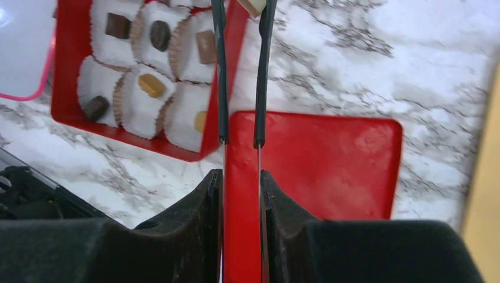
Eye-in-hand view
### fingertips to the red box located at (73, 49) under 40 cm? Yes or no?
Yes.

### sideways move needed to align with the lid located at (26, 20)?
26.8 cm to the left.

### Is the tray located at (332, 155) inside 40 cm of the manipulator's finger tips? Yes or no?
Yes.

### The lid located at (26, 20) — how far ahead of the fingertips along the approach axis?
23.2 cm.

